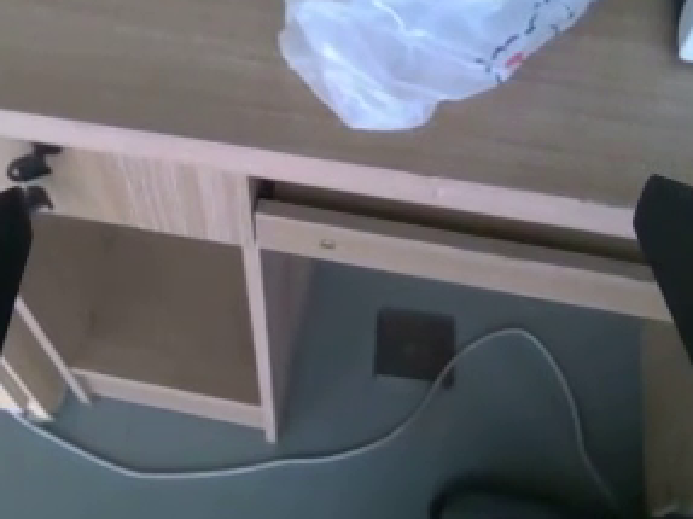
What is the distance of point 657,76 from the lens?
1.767 feet

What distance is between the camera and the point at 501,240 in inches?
23.07

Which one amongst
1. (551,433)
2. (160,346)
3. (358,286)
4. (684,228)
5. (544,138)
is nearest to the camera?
(684,228)

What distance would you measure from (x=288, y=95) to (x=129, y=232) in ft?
2.208

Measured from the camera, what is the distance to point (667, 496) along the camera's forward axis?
1.060m

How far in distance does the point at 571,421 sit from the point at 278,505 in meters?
0.431

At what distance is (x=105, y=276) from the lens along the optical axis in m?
1.088

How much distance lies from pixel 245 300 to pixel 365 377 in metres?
0.224

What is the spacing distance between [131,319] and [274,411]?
0.234m

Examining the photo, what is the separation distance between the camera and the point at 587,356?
1.222 meters

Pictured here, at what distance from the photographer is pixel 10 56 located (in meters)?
0.511

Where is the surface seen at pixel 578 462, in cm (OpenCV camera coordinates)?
(31.7, 28.1, 114.0)

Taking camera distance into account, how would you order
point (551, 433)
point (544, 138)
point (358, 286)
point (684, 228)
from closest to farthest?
point (684, 228), point (544, 138), point (551, 433), point (358, 286)

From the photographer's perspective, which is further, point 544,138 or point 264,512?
point 264,512

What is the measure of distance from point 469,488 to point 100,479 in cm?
51.0

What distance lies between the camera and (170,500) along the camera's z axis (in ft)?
3.540

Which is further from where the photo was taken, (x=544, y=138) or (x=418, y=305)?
(x=418, y=305)

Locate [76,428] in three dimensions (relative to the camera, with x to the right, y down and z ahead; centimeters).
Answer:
(-39.1, 24.7, 112.0)

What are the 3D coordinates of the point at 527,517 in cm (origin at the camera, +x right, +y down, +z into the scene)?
(23.8, 34.3, 108.9)

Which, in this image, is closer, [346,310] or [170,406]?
[170,406]

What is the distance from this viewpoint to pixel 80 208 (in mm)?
608

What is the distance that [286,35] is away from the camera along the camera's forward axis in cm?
51.6

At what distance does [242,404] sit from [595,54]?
66.5cm
